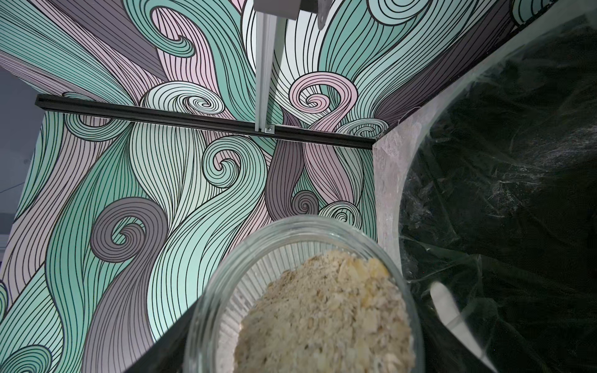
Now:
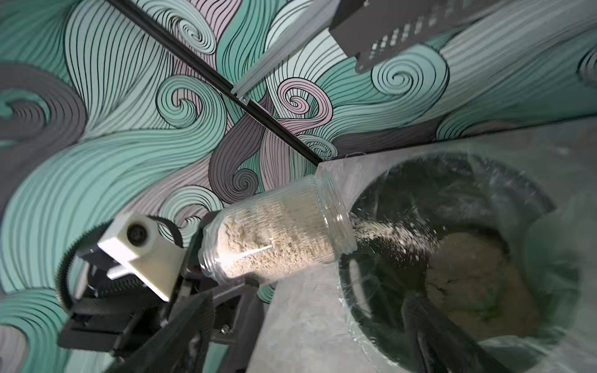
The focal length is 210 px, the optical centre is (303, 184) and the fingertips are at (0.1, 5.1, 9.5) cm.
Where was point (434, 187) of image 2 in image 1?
[537, 113]
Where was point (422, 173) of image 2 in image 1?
[498, 104]
